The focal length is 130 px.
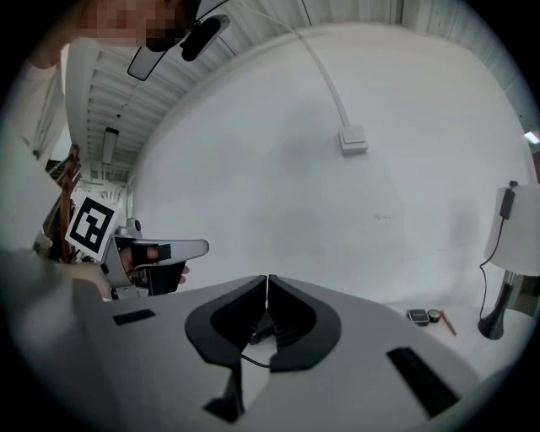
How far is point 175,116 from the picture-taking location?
963 millimetres

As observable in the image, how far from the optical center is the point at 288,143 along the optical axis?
18.55 inches

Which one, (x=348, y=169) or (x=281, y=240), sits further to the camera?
(x=281, y=240)

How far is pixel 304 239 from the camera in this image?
448 millimetres

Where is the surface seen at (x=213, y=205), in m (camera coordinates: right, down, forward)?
(-0.300, -0.051, 0.639)

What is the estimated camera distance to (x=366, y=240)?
1.180ft

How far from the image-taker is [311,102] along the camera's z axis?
42.6 centimetres

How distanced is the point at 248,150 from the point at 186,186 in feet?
1.693

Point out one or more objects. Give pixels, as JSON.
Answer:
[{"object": "cord", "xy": [251, 360]}]

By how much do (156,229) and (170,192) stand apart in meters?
0.483

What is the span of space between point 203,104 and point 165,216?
0.970m

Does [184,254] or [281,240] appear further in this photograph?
[281,240]

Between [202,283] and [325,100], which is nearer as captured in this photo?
[325,100]

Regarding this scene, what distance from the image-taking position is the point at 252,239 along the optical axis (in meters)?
0.537

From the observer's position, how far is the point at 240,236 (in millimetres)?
564

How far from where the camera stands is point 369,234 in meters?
0.357

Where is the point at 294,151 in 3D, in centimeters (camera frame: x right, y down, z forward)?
(9.4, -24.7, 46.2)

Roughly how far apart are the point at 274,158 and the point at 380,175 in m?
0.395
